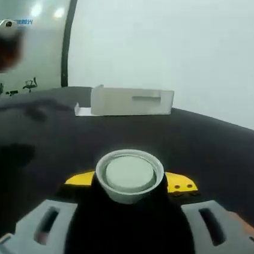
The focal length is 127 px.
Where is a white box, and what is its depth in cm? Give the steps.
Pixel: (132, 101)
Edges: (124, 88), (124, 115)
Span in pixels = 115 - 88 = 27 px
Actual span ≈ 6.3 cm
Depth = focal length · actual span / span in pixels = 127 · 6.3 / 27 = 29.6 cm
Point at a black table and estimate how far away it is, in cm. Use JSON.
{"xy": [229, 151], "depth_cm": 16.8}
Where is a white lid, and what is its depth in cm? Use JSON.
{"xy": [130, 173], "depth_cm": 10.4}
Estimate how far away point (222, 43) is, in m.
0.275
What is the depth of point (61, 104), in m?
0.368
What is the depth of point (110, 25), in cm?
52.6
